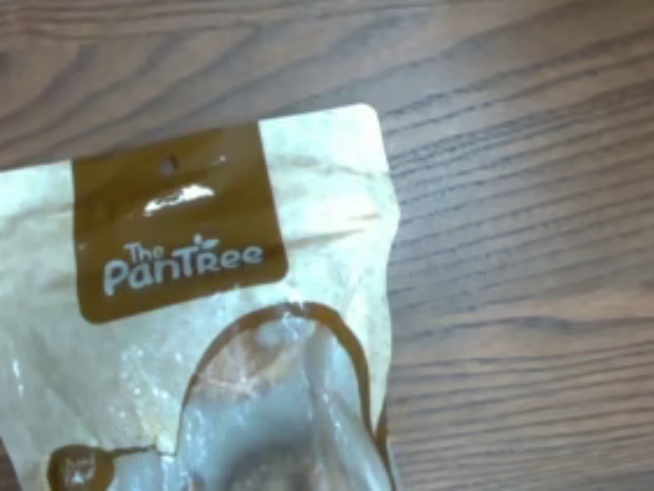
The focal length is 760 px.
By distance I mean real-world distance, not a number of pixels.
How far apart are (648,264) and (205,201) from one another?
17.8 centimetres

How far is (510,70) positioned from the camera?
0.299 meters

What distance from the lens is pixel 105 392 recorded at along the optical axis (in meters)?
0.259

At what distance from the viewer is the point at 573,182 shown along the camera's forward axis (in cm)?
30.0

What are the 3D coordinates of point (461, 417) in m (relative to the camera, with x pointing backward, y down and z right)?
(-0.292, 0.066, 0.053)

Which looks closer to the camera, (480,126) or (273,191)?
(273,191)

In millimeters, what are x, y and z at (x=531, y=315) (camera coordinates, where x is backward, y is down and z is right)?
(-296, 27, 81)

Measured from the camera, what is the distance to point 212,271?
26.1cm

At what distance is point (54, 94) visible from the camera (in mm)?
284

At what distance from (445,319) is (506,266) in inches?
1.27

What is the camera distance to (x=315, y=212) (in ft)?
0.895

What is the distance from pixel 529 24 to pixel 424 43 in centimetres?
4.5

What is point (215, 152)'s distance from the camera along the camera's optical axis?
0.282 meters

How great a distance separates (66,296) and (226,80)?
9.8 cm

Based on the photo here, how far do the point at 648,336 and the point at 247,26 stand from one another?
0.660 feet

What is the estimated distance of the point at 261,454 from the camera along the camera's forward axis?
0.874ft

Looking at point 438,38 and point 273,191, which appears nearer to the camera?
point 273,191

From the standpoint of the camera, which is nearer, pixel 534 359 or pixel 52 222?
pixel 52 222

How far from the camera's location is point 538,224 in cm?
29.8

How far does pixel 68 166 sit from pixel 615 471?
0.241m

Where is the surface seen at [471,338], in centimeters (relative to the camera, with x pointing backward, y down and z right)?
(-29.4, 3.6, 5.7)
